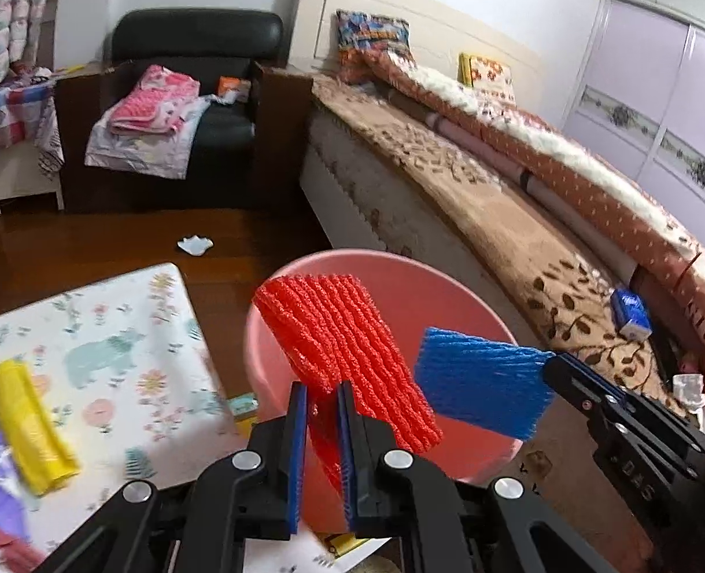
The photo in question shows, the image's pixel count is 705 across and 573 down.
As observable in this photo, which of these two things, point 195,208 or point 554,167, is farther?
point 195,208

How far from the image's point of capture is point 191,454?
180mm

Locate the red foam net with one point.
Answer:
(347,357)

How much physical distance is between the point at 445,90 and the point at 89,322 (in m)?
1.10

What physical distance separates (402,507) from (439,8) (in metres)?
2.18

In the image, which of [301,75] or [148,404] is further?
[301,75]

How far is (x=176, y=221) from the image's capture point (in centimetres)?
114.9

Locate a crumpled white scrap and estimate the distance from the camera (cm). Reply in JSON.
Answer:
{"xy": [195, 245], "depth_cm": 108.0}

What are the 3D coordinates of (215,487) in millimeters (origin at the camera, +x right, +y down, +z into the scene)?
(-28, 42, 62)

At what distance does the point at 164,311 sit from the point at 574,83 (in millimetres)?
3171

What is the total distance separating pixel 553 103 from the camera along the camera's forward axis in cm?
217.6

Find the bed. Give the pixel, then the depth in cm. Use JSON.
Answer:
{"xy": [500, 212], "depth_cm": 58.6}

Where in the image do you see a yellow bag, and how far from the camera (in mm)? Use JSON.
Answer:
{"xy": [32, 432], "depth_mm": 130}

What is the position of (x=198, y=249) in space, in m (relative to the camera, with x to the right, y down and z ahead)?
(-0.491, -0.122, 1.068)

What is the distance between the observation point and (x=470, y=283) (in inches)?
22.03

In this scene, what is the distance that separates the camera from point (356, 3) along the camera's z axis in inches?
53.48

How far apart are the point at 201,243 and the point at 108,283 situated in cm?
90.4

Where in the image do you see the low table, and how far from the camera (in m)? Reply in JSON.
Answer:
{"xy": [124, 316], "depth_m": 0.237}

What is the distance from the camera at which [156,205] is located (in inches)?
44.82

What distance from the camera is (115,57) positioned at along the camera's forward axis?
1084 millimetres

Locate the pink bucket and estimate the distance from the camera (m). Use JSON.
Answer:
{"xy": [471, 316], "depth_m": 0.321}

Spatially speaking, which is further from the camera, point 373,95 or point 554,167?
point 373,95

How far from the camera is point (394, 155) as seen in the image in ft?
2.43
